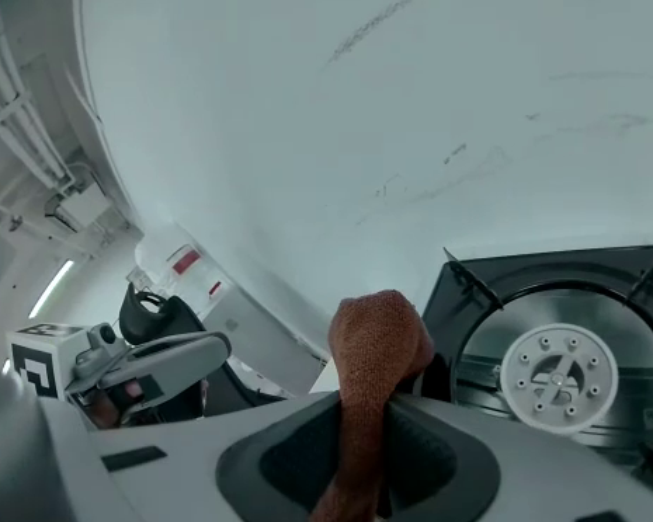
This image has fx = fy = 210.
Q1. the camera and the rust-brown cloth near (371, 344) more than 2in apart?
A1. Yes

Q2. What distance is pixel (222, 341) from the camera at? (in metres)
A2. 0.164m

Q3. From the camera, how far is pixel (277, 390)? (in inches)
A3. 45.1in

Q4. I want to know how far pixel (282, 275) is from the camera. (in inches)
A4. 24.4in

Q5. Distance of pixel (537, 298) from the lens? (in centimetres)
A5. 10.1cm

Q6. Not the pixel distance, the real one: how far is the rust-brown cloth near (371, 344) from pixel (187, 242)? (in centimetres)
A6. 121.4cm

